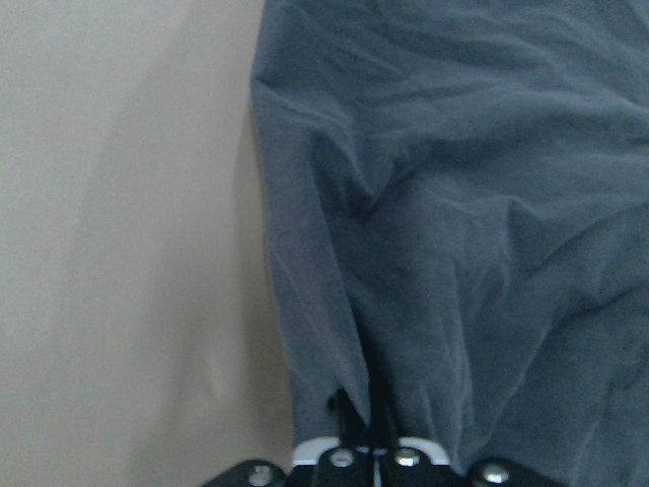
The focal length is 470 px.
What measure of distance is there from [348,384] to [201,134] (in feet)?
0.324

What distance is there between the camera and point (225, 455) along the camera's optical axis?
6.29 inches

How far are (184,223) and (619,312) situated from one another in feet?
0.606

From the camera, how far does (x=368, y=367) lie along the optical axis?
0.148 meters

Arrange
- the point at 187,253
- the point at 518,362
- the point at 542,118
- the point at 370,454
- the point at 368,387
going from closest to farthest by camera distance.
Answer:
the point at 370,454 → the point at 368,387 → the point at 187,253 → the point at 518,362 → the point at 542,118

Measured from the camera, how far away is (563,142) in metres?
0.208

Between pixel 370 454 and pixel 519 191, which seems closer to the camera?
pixel 370 454

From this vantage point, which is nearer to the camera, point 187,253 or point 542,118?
point 187,253

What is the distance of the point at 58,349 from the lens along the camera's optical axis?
14.4cm

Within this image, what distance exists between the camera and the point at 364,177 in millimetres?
171

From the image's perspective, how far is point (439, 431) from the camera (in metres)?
0.155

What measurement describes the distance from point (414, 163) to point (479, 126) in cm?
3.5

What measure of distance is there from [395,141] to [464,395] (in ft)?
0.317

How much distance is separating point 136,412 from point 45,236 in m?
0.062

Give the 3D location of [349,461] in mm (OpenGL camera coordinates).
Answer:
(6, -49, -107)

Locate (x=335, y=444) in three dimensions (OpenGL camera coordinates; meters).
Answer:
(0.002, -0.048, -0.114)

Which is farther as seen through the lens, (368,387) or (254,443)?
(254,443)

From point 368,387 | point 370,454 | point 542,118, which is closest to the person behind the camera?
point 370,454

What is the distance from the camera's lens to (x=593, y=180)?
0.683 ft

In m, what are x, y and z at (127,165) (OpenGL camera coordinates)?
(-0.066, 0.027, -0.157)

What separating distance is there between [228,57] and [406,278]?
10.3 cm

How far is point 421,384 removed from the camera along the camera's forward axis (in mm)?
154

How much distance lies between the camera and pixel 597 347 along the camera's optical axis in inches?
7.78
